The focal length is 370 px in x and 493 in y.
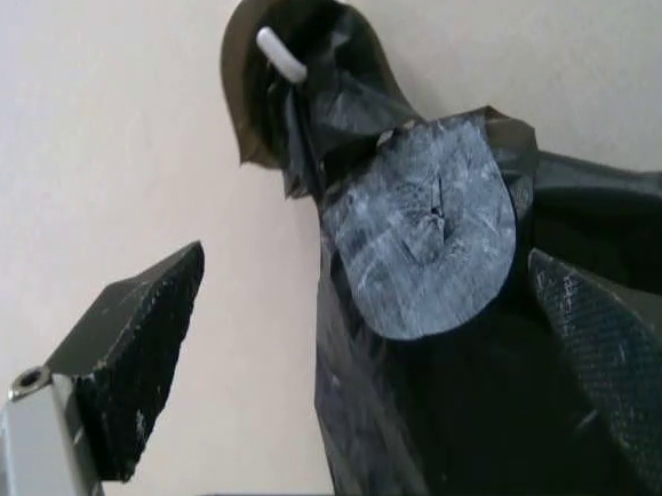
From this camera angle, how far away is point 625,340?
8.5 cm

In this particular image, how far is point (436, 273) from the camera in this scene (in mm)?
139

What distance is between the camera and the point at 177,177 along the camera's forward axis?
0.24 metres

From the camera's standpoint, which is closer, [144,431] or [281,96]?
[144,431]

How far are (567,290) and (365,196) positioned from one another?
2.99 inches

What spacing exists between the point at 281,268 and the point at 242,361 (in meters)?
0.07

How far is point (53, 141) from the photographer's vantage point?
0.27 m

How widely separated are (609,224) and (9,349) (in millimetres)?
501

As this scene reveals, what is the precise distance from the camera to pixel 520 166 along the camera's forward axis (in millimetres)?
133

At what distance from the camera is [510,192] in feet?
0.43

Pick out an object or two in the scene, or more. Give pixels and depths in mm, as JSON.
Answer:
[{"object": "wall hook", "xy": [281, 56], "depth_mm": 153}]

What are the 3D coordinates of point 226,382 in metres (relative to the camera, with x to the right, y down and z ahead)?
(-0.080, 0.078, 0.287)

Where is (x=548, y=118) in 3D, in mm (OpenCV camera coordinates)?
(95, -43, 165)

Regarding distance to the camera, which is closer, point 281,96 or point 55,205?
point 281,96

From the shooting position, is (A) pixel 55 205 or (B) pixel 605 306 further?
(A) pixel 55 205

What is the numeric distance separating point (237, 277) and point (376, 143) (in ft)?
0.44

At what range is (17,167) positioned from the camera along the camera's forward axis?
0.939 feet

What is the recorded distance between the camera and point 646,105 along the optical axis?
15.2cm
